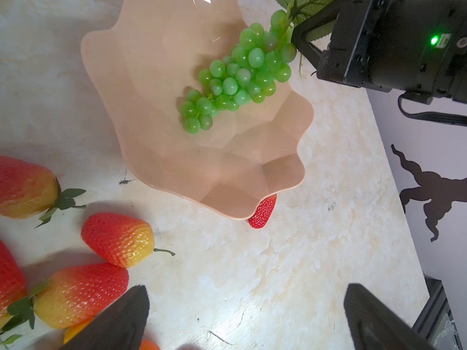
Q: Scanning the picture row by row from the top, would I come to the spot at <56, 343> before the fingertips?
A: no
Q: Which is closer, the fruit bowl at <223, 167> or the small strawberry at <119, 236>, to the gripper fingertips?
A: small strawberry
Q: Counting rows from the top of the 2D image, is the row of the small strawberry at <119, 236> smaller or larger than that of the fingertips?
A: smaller
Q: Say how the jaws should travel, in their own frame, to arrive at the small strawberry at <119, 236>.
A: left: 106 mm, then down: 33 mm, then forward: 77 mm
